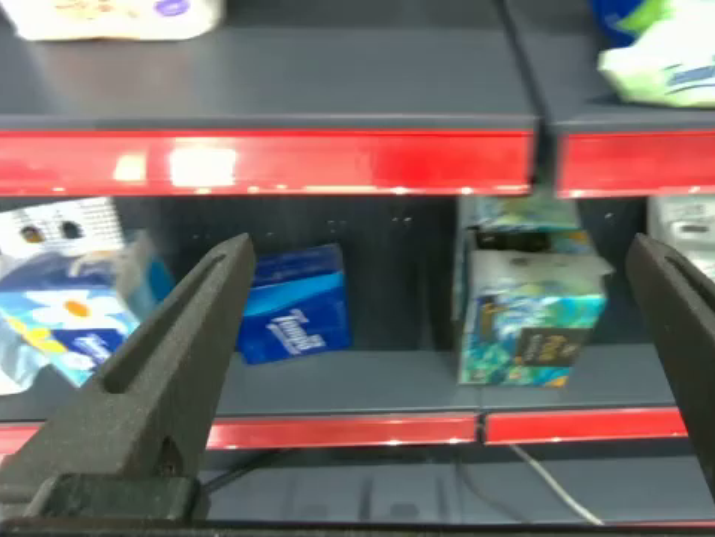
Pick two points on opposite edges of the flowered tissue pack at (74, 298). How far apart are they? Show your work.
True size ≈ 17.8 cm
Edge pixels: (29, 342), (144, 232)
Apparent size = √((144 − 29)² + (342 − 232)²) = 159 px
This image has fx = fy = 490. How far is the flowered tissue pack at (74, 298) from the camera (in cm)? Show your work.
Distance from the camera = focal length × true size / apparent size = 490 × 17.8 / 159 = 54.9 cm
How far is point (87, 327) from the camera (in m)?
0.532
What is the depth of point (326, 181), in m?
0.312
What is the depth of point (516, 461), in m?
0.953
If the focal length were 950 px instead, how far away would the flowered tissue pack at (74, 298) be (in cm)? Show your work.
Distance from the camera = focal length × true size / apparent size = 950 × 17.8 / 159 = 106.4 cm
